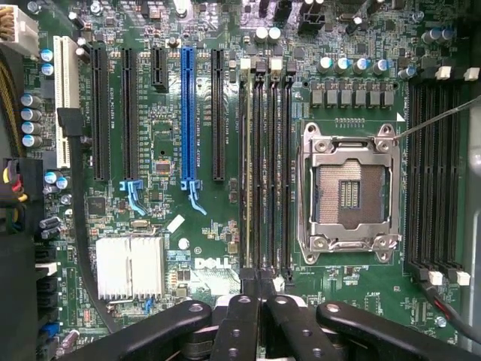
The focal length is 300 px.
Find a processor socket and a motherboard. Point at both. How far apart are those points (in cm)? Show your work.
Processor socket: pixel (348, 174), depth ≈ 21.3 cm
Motherboard: pixel (244, 120), depth ≈ 20.9 cm
Difference in the image plane ≈ 8.4 cm
Depth difference = 21.3 - 20.9 = 0.4 cm
Total distance = sqrt(difference in the image plane^2 + depth difference^2) = sqrt(8.4^2 + 0.4^2) = 8.4 cm
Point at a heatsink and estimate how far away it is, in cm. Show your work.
Position in the image: (129, 261)
Edge pixels: (97, 268), (163, 268)
Size in pixels = 163 - 97 = 66 px
True size ≈ 4.5 cm
Distance from the camera = focal length * true size / size in pixels = 300 * 4.5 / 66 = 20.5 cm
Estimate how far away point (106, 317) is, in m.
0.206
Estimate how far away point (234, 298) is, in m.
0.109
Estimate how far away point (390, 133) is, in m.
0.215
